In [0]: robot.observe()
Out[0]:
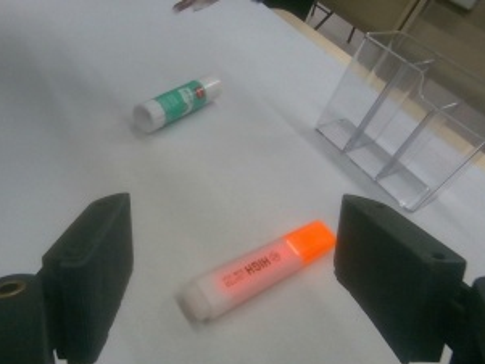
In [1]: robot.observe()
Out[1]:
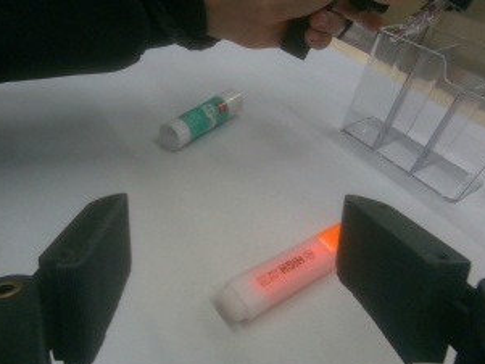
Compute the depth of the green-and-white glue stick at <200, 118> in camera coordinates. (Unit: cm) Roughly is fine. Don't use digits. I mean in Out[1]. thirty-two centimetres
